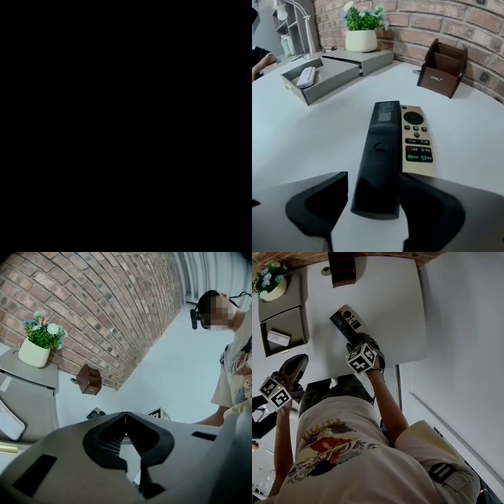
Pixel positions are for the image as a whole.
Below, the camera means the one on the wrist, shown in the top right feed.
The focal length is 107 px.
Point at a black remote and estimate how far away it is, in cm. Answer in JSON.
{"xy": [379, 154], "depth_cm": 10.3}
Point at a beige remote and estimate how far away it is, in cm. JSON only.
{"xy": [416, 142], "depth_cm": 14.0}
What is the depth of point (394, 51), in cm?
42.4
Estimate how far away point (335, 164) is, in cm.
14.2
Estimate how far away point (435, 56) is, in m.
0.239
